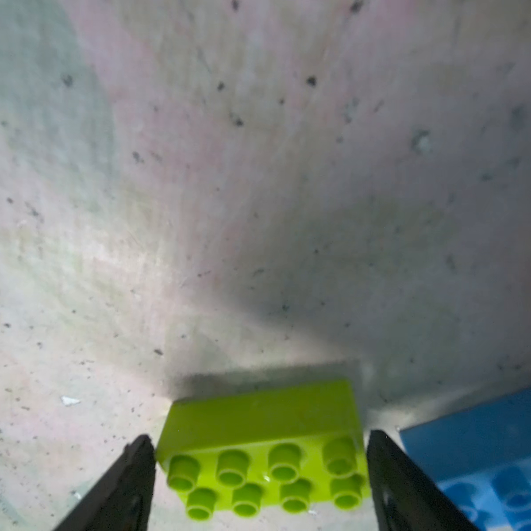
Sideways adjustment for the lime-green studded plastic brick at (x=262, y=448)? Tell me briefly. About 2 mm right, I think.
